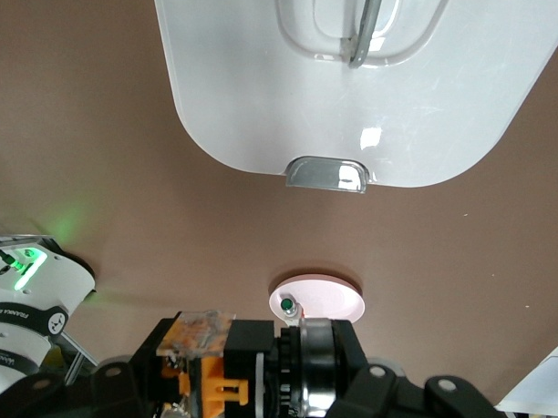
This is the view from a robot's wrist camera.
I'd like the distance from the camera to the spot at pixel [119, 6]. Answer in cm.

about 34.9 cm

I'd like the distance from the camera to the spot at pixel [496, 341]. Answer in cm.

about 75.0 cm

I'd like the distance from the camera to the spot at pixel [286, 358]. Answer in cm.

about 12.6 cm

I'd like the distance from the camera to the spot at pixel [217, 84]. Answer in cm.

about 23.4 cm

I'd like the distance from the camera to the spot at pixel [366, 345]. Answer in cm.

about 81.9 cm

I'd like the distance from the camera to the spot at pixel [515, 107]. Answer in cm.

about 22.8 cm

